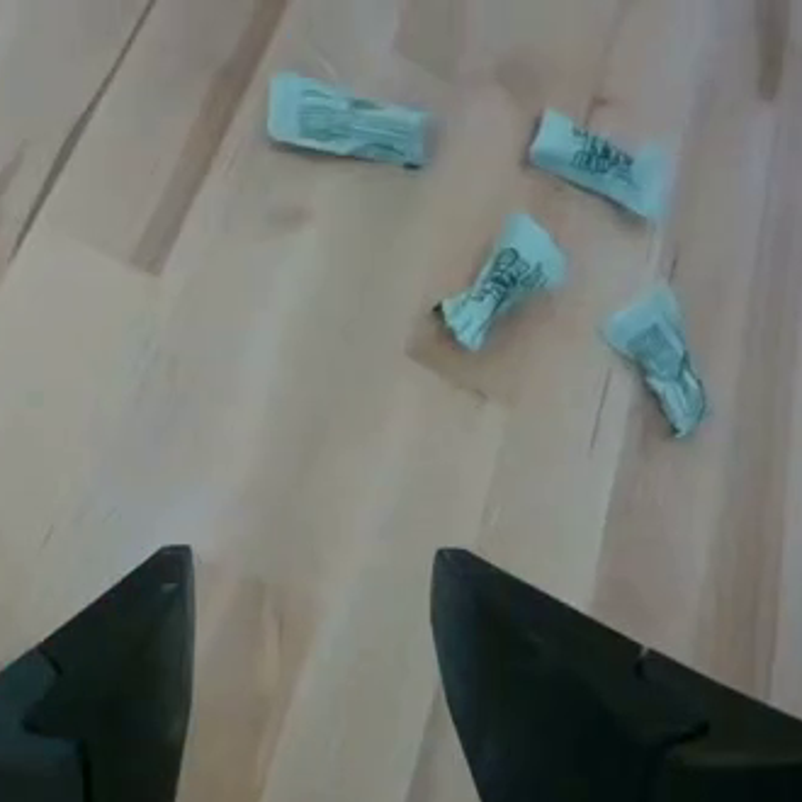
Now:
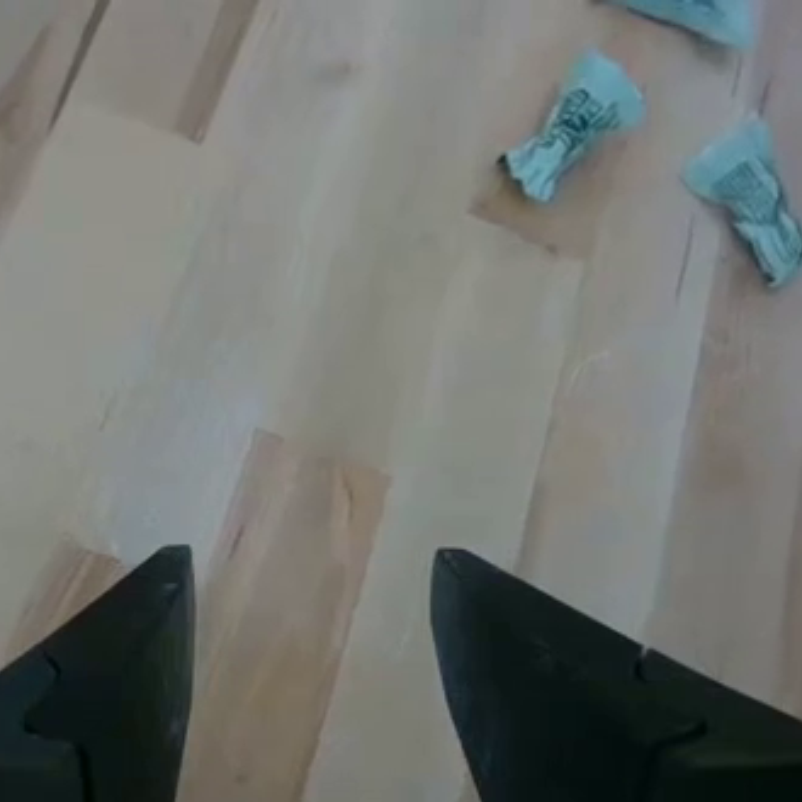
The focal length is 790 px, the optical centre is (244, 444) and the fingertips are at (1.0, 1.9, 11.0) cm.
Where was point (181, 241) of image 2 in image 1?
[132, 369]
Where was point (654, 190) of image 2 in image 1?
[575, 344]
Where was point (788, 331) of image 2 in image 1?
[690, 481]
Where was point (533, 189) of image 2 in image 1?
[464, 337]
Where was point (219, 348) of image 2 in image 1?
[163, 474]
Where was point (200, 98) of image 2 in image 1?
[159, 234]
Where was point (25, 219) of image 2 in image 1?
out of view
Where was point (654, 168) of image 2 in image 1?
[576, 324]
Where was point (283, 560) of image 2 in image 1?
[214, 683]
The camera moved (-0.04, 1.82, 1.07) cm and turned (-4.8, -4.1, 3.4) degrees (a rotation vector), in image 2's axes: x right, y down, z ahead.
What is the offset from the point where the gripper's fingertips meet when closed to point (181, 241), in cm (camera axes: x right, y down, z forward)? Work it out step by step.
In image 1: (132, 369)
Lens distortion: small
With the camera's turn undone = (132, 369) rotated by (4.8, 4.1, -3.4) degrees = (182, 308)
Shift in y = 308 - 241 = 67 px
Pixels from centre = 308 - 444 = -136 px
Depth = (focal length * move down - pixels from centre * move ahead) / shift = (790 * 1.82 - (-136) * 1.07) / 67 = (1437.8 - (-145.52)) / 67 = 1583.32 / 67 = 23.6 cm
Right of the camera = (x - centre x) * depth / focal length = (181 - 244) * 23.6 / 790 = -1.9 cm
Down from the camera = (y - centre y) * depth / focal length = (241 - 444) * 23.6 / 790 = -6.1 cm
Offset = (right, down, depth) - fingertips = (-1.9, -6.1, 23.6) - (1.0, 1.9, 11.0) = (-2.9, -8.0, 12.6) cm
Would the fingertips close on that exact spot? no
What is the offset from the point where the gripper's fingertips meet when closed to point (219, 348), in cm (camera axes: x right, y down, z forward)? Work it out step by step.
In image 1: (163, 474)
Lens distortion: small
With the camera's turn undone = (163, 474) rotated by (4.8, 4.1, -3.4) degrees = (220, 411)
Shift in y = 411 - 348 = 63 px
Pixels from centre = 411 - 444 = -33 px
Depth = (focal length * move down - pixels from centre * move ahead) / shift = (790 * 1.82 - (-33) * 1.07) / 63 = (1437.8 - (-35.31)) / 63 = 1473.11 / 63 = 23.4 cm
Right of the camera = (x - centre x) * depth / focal length = (219 - 244) * 23.4 / 790 = -0.7 cm
Down from the camera = (y - centre y) * depth / focal length = (348 - 444) * 23.4 / 790 = -2.8 cm
Offset = (right, down, depth) - fingertips = (-0.7, -2.8, 23.4) - (1.0, 1.9, 11.0) = (-1.7, -4.7, 12.4) cm
Would the fingertips close on that exact spot? no
